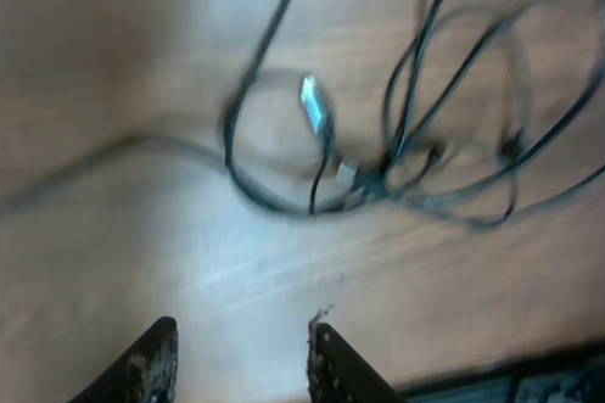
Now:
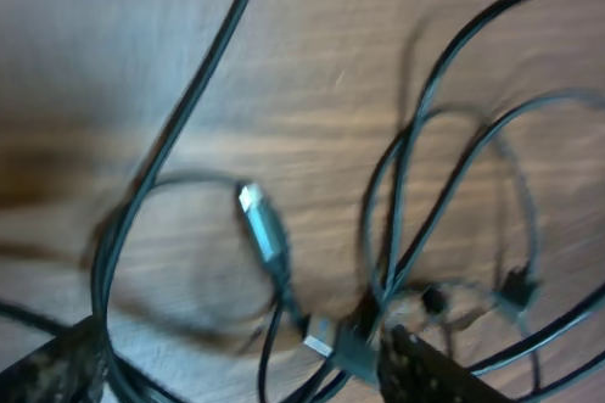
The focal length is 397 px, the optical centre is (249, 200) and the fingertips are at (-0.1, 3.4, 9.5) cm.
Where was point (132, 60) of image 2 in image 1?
[238, 5]
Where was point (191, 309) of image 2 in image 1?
[277, 151]
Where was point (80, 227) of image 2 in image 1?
[215, 102]
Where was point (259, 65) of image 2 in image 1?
out of view
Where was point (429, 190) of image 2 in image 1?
[444, 73]
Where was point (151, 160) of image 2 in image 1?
[251, 65]
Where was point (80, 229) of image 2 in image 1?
[215, 103]
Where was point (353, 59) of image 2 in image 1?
out of view
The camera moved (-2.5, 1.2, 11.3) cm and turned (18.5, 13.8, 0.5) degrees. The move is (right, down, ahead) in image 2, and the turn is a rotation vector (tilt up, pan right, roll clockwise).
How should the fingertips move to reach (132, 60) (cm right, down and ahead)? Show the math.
Same point in image 1: (238, 5)
Lens distortion: small
Corrected for the turn = (238, 5) rotated by (-18.5, -13.8, -0.5) degrees = (144, 144)
Disparity in y = 144 - 60 = 84 px
Pixels from centre = 144 - 200 = -56 px
Depth = (focal length · move down - pixels from centre · move ahead) / disparity = (397 · 1.2 - (-56) · 11.3) / 84 = (476.4 - (-632.8)) / 84 = 1109.2 / 84 = 13.2 cm
Right of the camera = (x - centre x) · depth / focal length = (132 - 249) · 13.2 / 397 = -3.9 cm
Down from the camera = (y - centre y) · depth / focal length = (60 - 200) · 13.2 / 397 = -4.7 cm
From the fingertips = (right, down, depth) - fingertips = (-3.9, -4.7, 13.2) - (-0.1, 3.4, 9.5) = (-3.8, -8.1, 3.7) cm
Is that point where the fingertips would close? no
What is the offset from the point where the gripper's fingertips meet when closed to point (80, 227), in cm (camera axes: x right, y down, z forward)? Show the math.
Same point in image 1: (215, 102)
Lens distortion: small
Corrected for the turn = (215, 102) rotated by (-18.5, -13.8, -0.5) degrees = (116, 232)
Disparity in x = 116 - 80 = 36 px
Pixels from centre = 116 - 249 = -133 px
Depth = (focal length · move right - pixels from centre · move ahead) / disparity = (397 · (-2.5) - (-133) · 11.3) / 36 = (-992.5 - (-1502.9)) / 36 = 510.4 / 36 = 14.2 cm
Right of the camera = (x - centre x) · depth / focal length = (80 - 249) · 14.2 / 397 = -6.0 cm
Down from the camera = (y - centre y) · depth / focal length = (227 - 200) · 14.2 / 397 = 1.0 cm
From the fingertips = (right, down, depth) - fingertips = (-6.0, 1.0, 14.2) - (-0.1, 3.4, 9.5) = (-5.9, -2.4, 4.7) cm
Is that point where the fingertips would close? no
